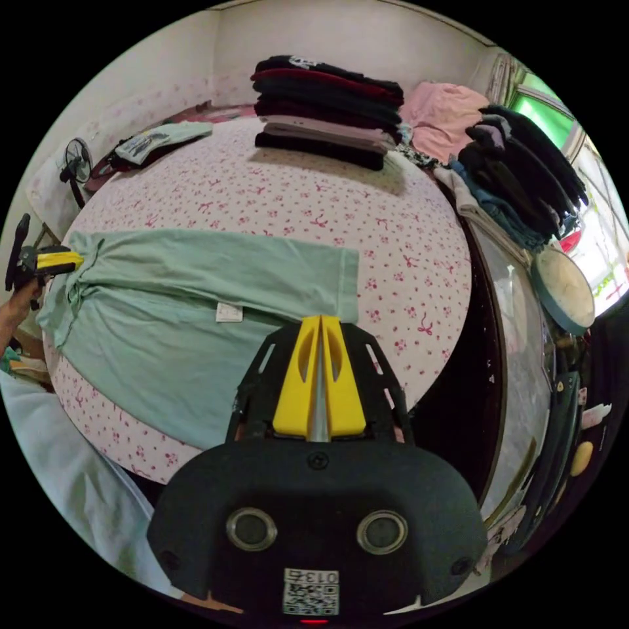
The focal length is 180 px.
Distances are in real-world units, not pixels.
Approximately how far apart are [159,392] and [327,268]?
24.6 centimetres

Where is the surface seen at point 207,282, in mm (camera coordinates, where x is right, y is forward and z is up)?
(-129, 195, 45)

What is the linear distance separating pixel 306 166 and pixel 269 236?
0.846ft

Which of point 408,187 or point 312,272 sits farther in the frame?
point 408,187

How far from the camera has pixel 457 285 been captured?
10.28 inches

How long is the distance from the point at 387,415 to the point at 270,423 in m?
0.044

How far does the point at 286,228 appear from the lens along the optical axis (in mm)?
247

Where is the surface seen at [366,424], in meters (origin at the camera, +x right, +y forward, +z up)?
(0.019, 0.060, -0.038)

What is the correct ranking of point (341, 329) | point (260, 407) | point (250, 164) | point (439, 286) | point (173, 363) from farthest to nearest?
1. point (250, 164)
2. point (439, 286)
3. point (173, 363)
4. point (341, 329)
5. point (260, 407)

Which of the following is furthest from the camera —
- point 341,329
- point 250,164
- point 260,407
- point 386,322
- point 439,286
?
point 250,164

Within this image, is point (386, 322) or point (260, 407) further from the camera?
point (386, 322)

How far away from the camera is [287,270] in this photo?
0.217 m

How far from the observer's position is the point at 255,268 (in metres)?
0.212

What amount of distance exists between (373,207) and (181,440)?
0.449 m

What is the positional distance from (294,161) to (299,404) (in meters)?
0.495

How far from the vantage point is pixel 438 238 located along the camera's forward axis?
0.302 m

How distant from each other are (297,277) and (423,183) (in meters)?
0.542

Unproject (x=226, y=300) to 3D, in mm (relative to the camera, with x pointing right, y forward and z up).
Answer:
(-99, 190, 22)

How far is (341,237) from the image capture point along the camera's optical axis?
255 millimetres

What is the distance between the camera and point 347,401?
0.067 meters

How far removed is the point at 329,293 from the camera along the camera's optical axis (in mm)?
214

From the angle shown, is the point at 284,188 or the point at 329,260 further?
the point at 284,188

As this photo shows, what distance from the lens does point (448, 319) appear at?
0.231 meters
